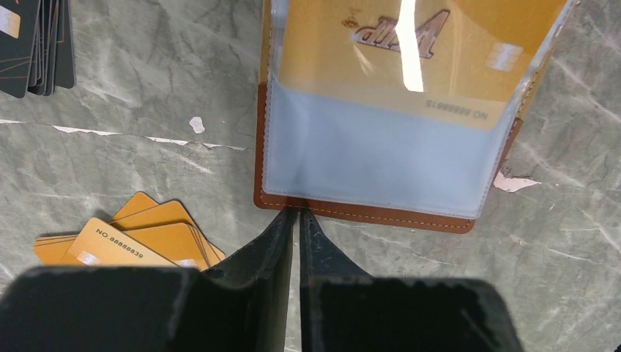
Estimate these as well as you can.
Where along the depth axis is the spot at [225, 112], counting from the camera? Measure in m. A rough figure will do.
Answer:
0.13 meters
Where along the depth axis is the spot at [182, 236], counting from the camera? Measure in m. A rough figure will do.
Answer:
0.16 meters
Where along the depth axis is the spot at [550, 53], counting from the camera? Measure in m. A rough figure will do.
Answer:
0.11 meters
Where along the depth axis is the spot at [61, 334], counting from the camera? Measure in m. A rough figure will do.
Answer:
0.03 meters
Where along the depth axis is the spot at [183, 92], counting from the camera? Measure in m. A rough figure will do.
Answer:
0.13 meters
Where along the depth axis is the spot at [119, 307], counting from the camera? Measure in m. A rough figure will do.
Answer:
0.03 meters
